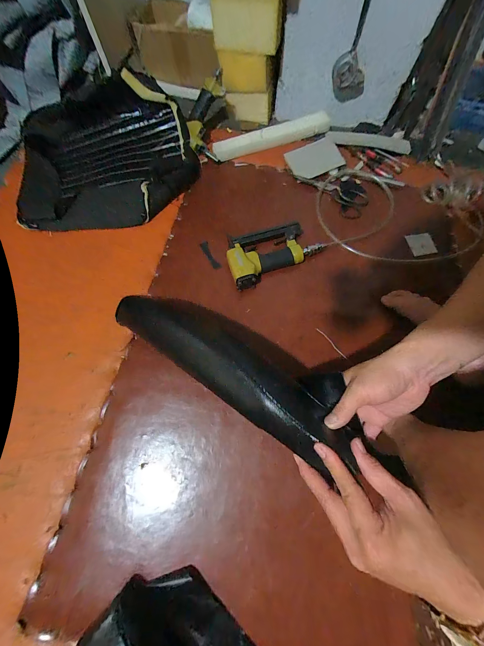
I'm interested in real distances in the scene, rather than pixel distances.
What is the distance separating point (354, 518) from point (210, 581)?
0.316 meters

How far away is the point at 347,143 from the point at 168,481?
3.064ft

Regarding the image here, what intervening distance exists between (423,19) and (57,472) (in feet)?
4.090

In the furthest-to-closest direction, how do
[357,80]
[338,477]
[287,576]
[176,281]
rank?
1. [357,80]
2. [176,281]
3. [287,576]
4. [338,477]

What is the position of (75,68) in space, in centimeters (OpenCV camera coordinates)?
(-40.8, -62.4, 60.7)

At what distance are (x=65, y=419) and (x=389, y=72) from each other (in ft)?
3.690

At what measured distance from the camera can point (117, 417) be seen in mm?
471

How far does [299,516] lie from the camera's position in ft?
1.329

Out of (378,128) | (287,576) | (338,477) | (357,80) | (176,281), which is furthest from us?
(378,128)

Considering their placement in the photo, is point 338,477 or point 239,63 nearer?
point 338,477

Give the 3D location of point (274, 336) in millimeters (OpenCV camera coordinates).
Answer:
(70, 28, 526)

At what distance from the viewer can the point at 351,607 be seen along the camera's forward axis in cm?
36.4

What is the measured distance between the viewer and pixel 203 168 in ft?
2.180

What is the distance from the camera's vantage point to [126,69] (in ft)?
1.923

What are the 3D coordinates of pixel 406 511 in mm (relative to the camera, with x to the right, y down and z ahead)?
(152, 173, 228)

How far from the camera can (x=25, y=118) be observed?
27.89 inches

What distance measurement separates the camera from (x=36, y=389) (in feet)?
1.664

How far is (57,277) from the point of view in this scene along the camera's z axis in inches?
22.66

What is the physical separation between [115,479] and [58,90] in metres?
0.954

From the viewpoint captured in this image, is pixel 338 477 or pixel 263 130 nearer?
pixel 338 477

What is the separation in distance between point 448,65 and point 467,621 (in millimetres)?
1101

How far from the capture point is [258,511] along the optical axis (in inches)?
16.28

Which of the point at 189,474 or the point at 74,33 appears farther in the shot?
the point at 74,33
